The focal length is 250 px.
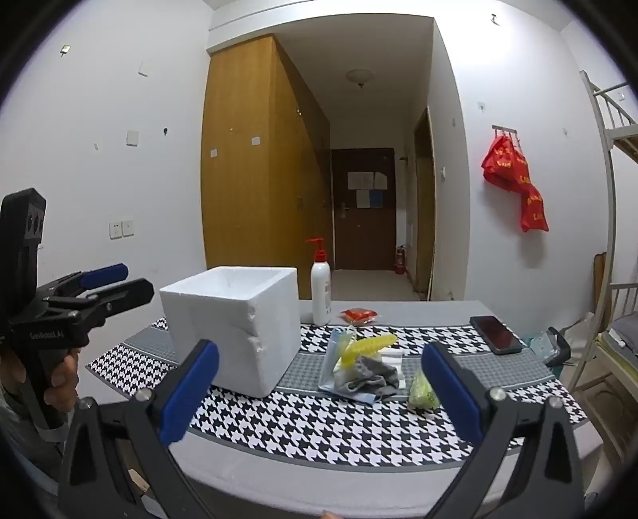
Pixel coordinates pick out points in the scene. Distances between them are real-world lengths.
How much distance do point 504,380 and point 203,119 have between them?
2.216 m

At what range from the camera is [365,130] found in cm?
353.9

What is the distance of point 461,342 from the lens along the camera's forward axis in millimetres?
433

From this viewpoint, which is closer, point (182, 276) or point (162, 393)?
point (162, 393)

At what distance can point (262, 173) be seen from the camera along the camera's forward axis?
1.524 m

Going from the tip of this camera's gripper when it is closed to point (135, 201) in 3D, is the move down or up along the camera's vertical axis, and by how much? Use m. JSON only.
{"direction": "up", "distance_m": 0.437}

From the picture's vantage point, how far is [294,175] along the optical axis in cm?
203.7

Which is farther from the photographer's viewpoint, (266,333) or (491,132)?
(491,132)

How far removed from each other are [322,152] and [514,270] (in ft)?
9.137

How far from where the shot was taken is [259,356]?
303 mm

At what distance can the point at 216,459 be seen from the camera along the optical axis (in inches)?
8.10

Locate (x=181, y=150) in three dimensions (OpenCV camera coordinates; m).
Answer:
(-0.966, -0.846, 1.359)

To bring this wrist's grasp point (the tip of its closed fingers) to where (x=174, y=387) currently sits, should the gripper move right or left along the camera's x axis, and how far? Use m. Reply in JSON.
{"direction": "left", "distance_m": 0.054}

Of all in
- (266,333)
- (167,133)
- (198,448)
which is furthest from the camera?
(167,133)

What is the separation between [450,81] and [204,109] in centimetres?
184.6

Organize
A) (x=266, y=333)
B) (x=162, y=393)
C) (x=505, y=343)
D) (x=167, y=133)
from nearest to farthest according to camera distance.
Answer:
(x=162, y=393) → (x=266, y=333) → (x=505, y=343) → (x=167, y=133)

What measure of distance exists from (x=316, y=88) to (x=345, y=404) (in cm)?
318.1

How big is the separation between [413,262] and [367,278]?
810 millimetres

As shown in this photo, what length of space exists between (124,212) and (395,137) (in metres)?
3.872

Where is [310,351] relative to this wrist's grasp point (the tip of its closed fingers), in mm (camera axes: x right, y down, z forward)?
(-20, 119, 328)

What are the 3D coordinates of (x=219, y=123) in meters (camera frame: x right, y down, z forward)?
(-0.752, -1.113, 1.488)

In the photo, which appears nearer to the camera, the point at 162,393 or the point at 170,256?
the point at 162,393

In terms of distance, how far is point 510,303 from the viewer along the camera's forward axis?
125.9 centimetres

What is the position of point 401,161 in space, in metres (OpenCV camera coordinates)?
(1.337, -1.786, 3.542)

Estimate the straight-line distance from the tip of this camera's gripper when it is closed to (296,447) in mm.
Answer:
205

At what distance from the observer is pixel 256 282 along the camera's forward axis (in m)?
0.470

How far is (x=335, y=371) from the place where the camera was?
34.7 cm
